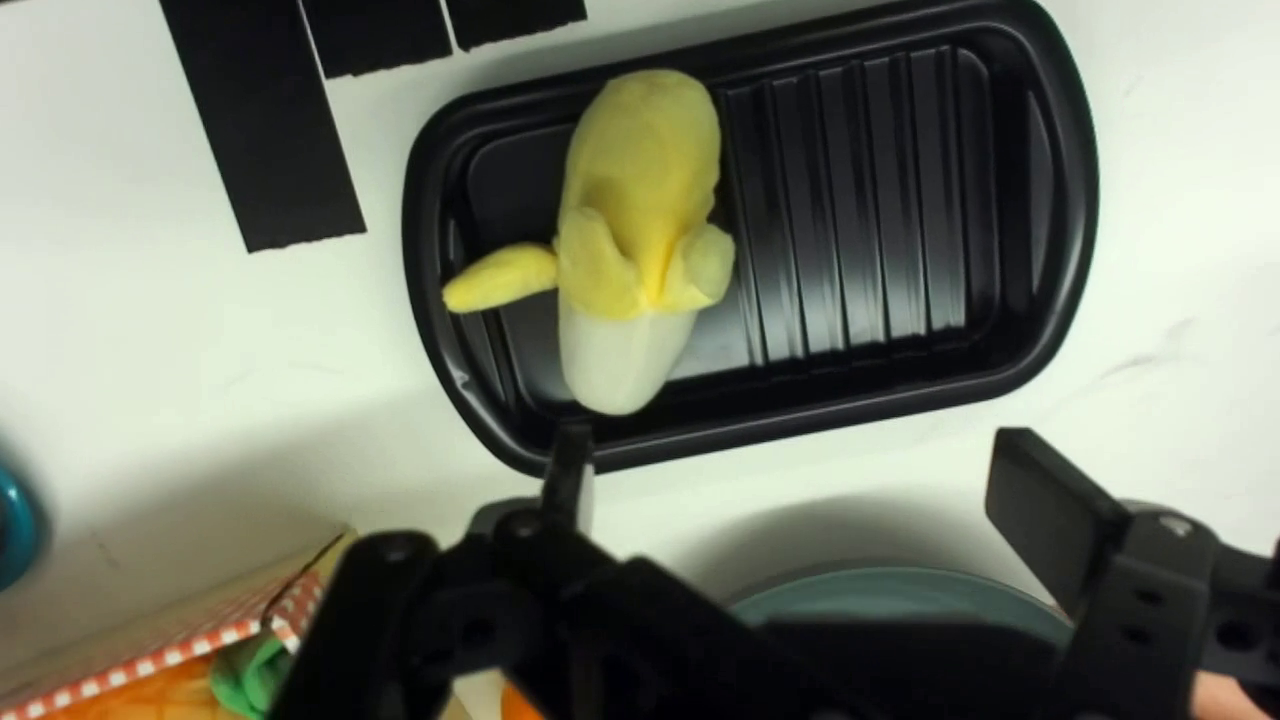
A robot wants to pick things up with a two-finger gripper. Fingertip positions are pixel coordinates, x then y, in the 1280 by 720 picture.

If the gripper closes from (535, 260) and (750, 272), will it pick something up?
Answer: Yes

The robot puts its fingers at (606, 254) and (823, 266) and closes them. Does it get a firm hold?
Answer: No

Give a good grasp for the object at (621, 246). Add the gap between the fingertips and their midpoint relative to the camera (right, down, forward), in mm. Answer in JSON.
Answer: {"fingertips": [[531, 249], [755, 263]], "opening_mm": 80, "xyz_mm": [0, -38, 260]}

